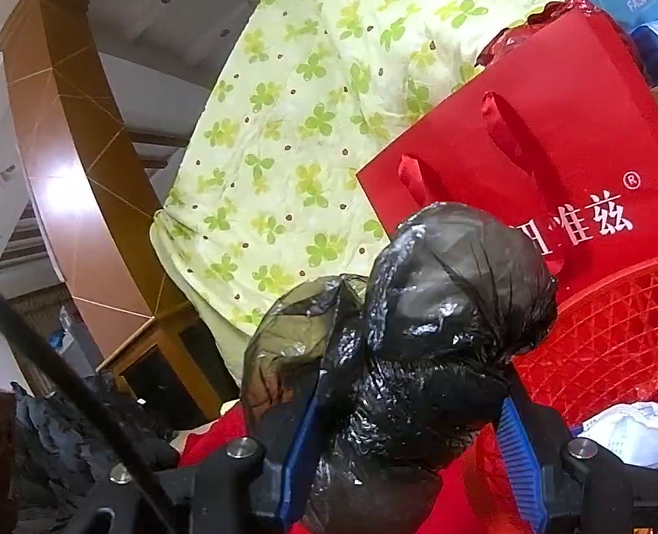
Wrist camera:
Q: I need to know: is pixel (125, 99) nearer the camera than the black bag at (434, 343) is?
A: No
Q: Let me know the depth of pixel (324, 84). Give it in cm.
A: About 119.9 cm
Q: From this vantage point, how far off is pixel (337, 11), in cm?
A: About 101.3 cm
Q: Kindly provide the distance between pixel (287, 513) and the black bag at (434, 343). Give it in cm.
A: About 4.9 cm
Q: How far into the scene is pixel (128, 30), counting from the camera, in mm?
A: About 2366 mm
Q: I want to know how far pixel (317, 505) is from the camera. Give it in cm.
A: About 10.6 cm
